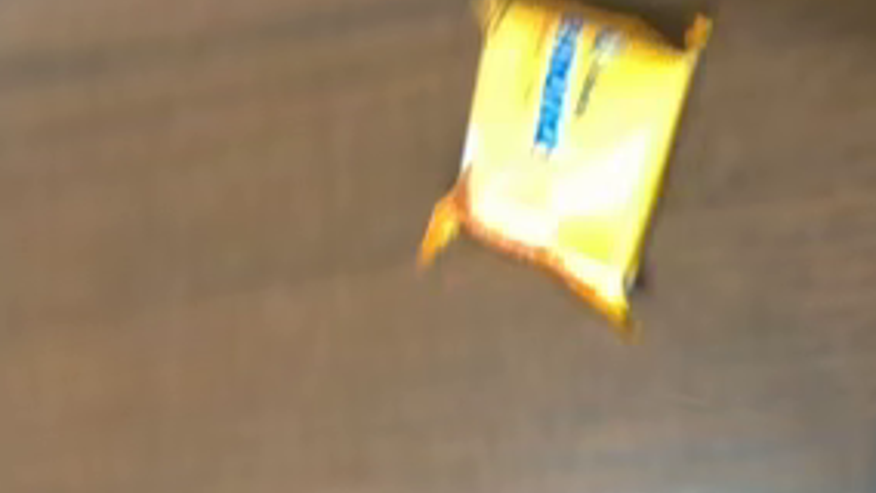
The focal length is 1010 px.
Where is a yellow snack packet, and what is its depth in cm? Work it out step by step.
Location: (584, 78)
Opposite edges: (526, 257), (595, 11)
Span in the image = sqrt((595 - 526)^2 + (257 - 11)^2) = 255 px
Physical span: about 6.1 cm
Depth = focal length * physical span / span in the image = 1010 * 6.1 / 255 = 24.2 cm
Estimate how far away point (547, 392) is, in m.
0.258
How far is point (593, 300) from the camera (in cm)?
25.6
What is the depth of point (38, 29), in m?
0.333
